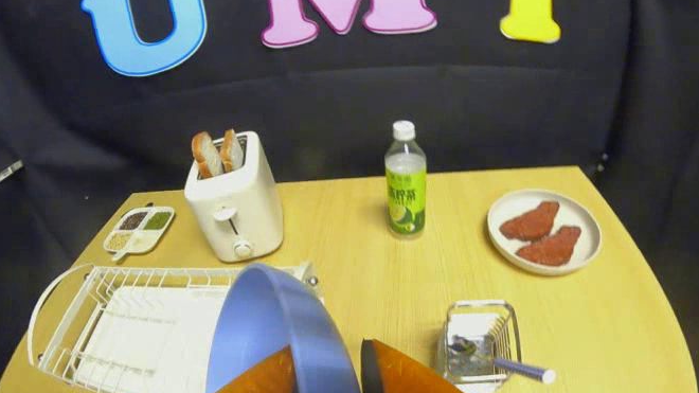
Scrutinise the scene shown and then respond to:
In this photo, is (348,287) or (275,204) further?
(275,204)

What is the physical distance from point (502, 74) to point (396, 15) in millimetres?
263

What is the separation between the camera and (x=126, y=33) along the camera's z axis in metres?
0.543

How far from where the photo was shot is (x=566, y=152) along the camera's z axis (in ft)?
2.506

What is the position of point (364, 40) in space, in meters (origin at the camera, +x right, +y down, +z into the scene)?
(0.030, -0.339, 0.597)

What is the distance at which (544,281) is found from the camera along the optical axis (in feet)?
1.386

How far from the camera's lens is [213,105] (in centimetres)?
66.9

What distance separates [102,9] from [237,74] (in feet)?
1.278

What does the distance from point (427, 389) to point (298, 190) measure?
62.9 cm

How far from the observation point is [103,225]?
2.827 ft

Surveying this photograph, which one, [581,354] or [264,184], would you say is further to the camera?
[264,184]

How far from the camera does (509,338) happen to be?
0.351 metres

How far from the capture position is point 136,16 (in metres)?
0.522

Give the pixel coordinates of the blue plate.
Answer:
[281, 338]

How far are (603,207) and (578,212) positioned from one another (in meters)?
0.095

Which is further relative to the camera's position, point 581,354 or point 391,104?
point 391,104

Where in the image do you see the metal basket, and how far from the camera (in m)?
[480,343], 0.353 m

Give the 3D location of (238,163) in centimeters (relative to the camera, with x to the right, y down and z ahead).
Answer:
(-17.2, -5.9, 52.1)

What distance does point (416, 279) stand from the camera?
470 mm
